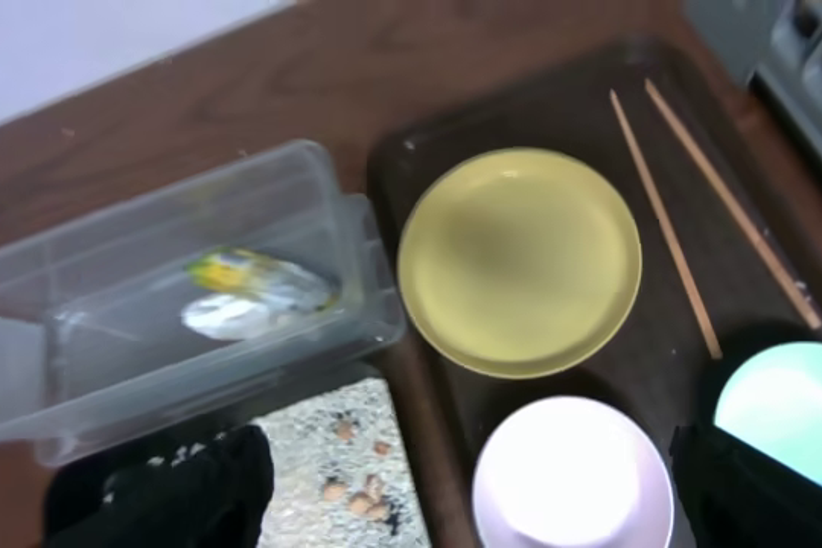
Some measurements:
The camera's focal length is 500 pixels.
- gripper advance needed to reach the pale yellow plate near 519,258: 28.9 cm.
- sideways offset of the pale yellow plate near 519,258 from fingertips: Right 4.1 cm.
